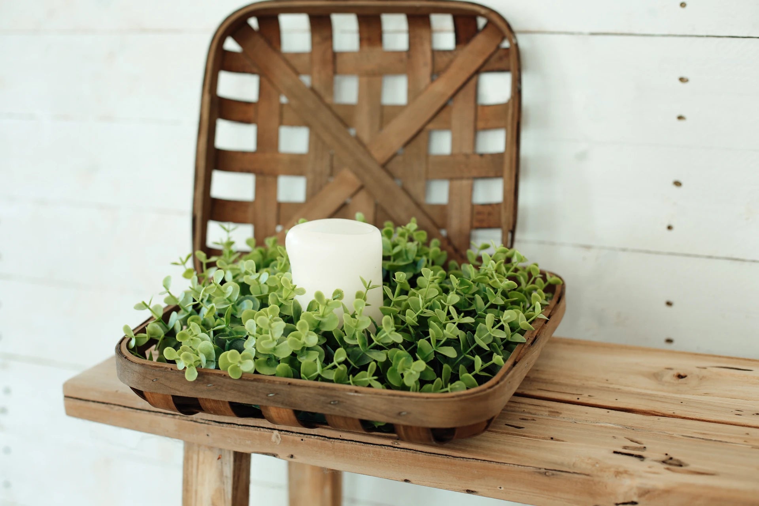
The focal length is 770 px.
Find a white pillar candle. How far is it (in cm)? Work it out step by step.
Pixel: (337, 260)
Endpoints: (287, 232), (382, 288)
Span in the image = sqrt((382 - 287)^2 + (288 - 232)^2) = 110 px
Real span: about 8.2 cm
Distance = focal length * real span / span in the image = 770 * 8.2 / 110 = 57.4 cm
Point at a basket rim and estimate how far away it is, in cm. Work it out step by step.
Pixel: (352, 387)
Endpoints: (121, 360), (519, 357)
Span in the image = sqrt((519 - 121)^2 + (360 - 357)^2) = 398 px
Real span: about 26.9 cm
Distance = focal length * real span / span in the image = 770 * 26.9 / 398 = 52.0 cm
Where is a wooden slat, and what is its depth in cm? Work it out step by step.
Pixel: (364, 64)
Endpoints: (221, 66), (508, 61)
Span in the image = sqrt((508 - 221)^2 + (66 - 61)^2) = 287 px
Real span: about 29.2 cm
Distance = focal length * real span / span in the image = 770 * 29.2 / 287 = 78.3 cm
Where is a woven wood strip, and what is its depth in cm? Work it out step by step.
Pixel: (353, 114)
Endpoints: (218, 112), (508, 117)
Span in the image = sqrt((508 - 218)^2 + (117 - 112)^2) = 290 px
Real span: about 29.8 cm
Distance = focal length * real span / span in the image = 770 * 29.8 / 290 = 79.1 cm
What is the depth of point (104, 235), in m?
0.964
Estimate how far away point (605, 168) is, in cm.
76.9
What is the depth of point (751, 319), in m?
0.753
